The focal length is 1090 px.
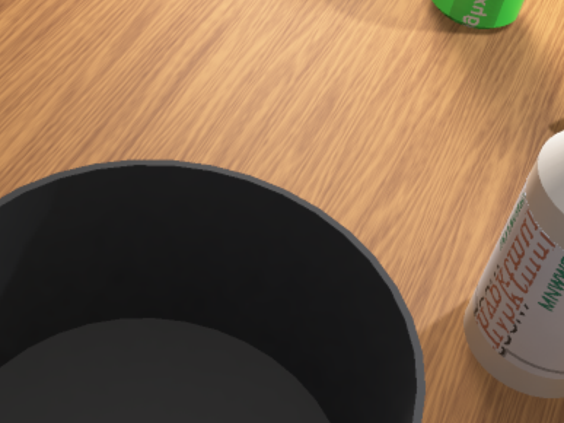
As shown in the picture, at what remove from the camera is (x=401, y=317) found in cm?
38.3

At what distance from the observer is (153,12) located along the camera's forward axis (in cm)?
62.9

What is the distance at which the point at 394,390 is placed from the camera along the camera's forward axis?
0.390 meters

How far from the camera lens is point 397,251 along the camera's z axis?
21.02 inches

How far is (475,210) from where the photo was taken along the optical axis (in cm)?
56.3

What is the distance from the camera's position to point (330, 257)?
0.415 metres
